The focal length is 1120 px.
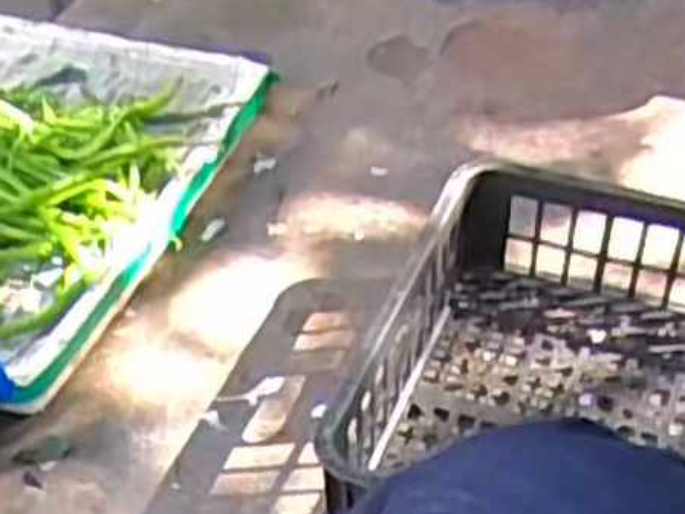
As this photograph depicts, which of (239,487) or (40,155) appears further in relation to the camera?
(40,155)

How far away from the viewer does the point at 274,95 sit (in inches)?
56.32

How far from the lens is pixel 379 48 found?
4.967 ft

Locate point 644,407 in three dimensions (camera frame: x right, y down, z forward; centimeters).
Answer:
(27.7, 13.9, 105.0)

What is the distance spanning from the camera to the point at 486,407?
1.043m

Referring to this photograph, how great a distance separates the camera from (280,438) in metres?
1.020

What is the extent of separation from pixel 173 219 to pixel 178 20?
1.871 ft

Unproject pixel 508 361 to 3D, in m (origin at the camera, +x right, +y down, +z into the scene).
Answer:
(0.159, 0.102, 1.095)

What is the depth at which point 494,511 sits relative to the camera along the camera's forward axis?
0.386 meters

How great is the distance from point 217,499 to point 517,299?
0.386m

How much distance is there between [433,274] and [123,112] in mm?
419

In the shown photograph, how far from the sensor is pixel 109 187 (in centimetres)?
117.4

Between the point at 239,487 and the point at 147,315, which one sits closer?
the point at 239,487

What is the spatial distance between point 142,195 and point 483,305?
1.241 ft

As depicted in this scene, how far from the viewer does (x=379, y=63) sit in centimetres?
149.3

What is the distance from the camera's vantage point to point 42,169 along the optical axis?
46.61 inches

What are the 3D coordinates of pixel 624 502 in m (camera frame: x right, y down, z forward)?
(0.095, 0.083, 0.381)

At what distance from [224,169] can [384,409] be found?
441 millimetres

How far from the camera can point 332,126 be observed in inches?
55.63

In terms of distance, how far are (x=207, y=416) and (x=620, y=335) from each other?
0.412 meters
